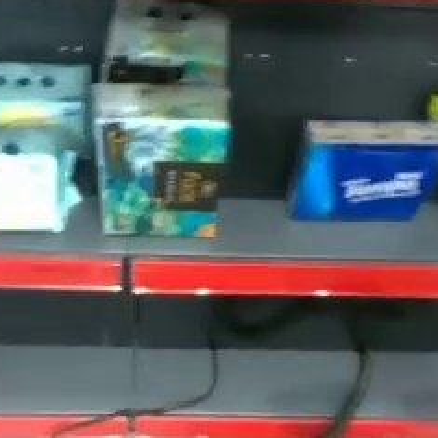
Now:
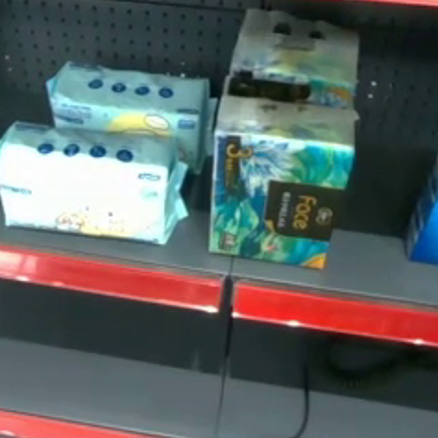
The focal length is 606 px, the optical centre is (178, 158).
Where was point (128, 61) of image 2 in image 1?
[3, 51]
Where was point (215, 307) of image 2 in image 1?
[118, 286]
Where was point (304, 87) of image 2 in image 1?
[178, 69]
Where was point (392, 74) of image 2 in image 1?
[261, 46]
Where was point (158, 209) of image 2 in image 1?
[50, 198]
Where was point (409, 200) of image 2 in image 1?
[285, 165]
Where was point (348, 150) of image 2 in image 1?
[225, 126]
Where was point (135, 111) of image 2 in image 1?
[18, 103]
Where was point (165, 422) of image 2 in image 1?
[82, 400]
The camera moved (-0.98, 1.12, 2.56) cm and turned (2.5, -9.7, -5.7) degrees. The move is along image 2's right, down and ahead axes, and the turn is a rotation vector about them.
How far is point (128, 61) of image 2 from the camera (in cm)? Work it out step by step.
In image 1: (3, 51)
Lens distortion: small
Without the rotation = (3, 51) rotated by (-2.5, 9.7, 5.7) degrees = (120, 70)
Parallax in y = 70 − 61 = 9 px, too small to triangulate
Depth ≈ 88.4 cm
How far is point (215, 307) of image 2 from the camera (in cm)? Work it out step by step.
In image 1: (118, 286)
Lens distortion: small
Without the rotation = (118, 286) rotated by (-2.5, 9.7, 5.7) degrees = (207, 312)
Parallax in x = 207 − 215 = -8 px, too small to triangulate
Depth ≈ 69.2 cm
